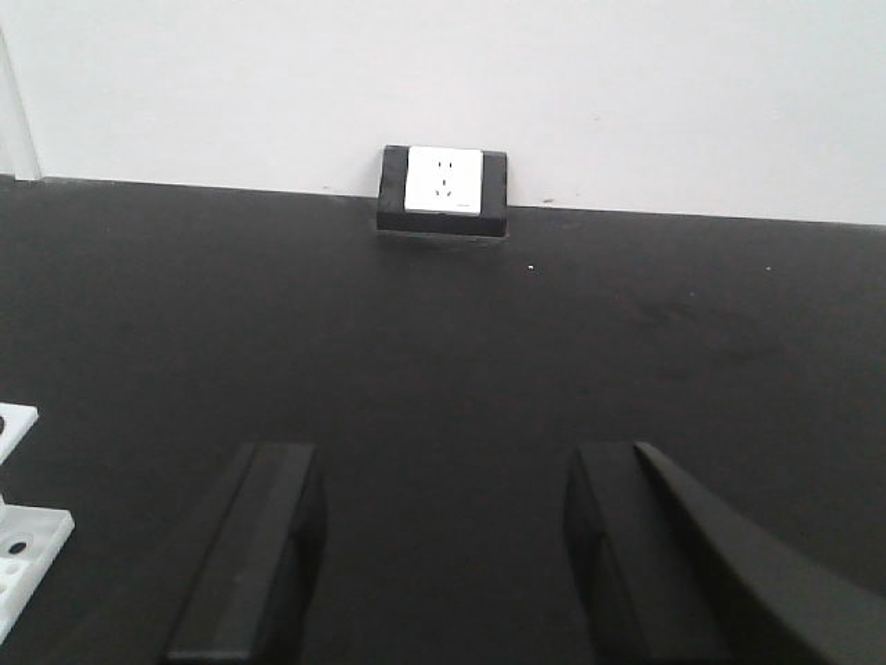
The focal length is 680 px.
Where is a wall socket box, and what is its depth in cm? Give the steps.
Position in the image: (438, 190)
Endpoints: (380, 187), (505, 194)
Span in the image = √((505 − 380)² + (194 − 187)²) = 125 px
Physical span ≈ 14.4 cm
Distance = focal length × physical span ÷ span in the image = 680 × 14.4 ÷ 125 = 78.3 cm
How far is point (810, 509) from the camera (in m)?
0.461
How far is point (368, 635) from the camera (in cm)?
37.2
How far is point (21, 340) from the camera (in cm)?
57.4
